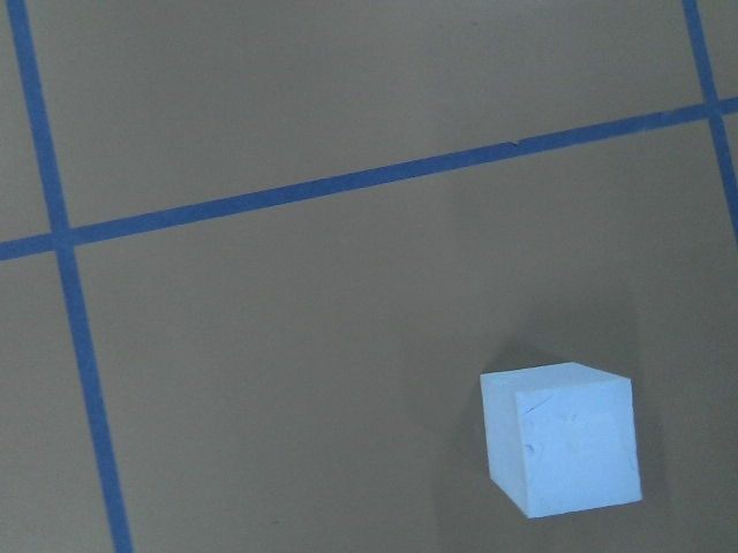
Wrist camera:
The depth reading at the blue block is 0.262 meters.
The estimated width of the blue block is 0.082 meters.
